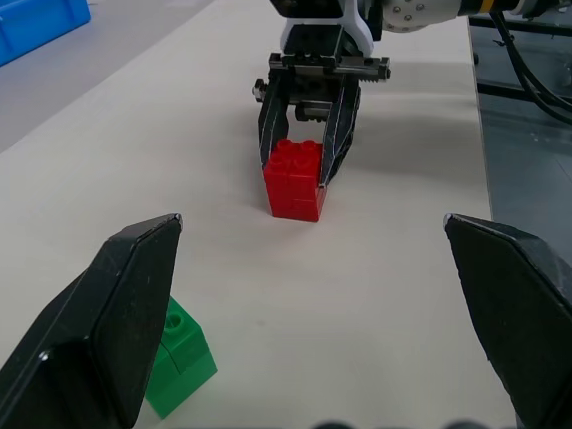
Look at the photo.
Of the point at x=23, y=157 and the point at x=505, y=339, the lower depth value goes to the point at x=505, y=339.
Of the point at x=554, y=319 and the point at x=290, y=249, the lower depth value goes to the point at x=554, y=319.
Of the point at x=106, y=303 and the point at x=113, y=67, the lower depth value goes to the point at x=106, y=303.
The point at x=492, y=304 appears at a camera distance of eight centimetres.
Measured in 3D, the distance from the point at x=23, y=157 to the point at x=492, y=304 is thirty-seven centimetres.
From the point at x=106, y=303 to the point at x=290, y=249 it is seventeen centimetres.
